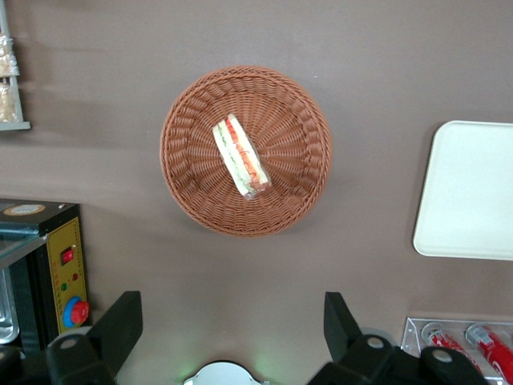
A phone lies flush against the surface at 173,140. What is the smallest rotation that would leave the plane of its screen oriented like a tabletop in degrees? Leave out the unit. 60
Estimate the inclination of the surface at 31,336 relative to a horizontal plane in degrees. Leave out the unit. 1
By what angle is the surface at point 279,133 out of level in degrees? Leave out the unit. 1
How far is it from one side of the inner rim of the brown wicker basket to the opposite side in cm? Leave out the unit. 27.5
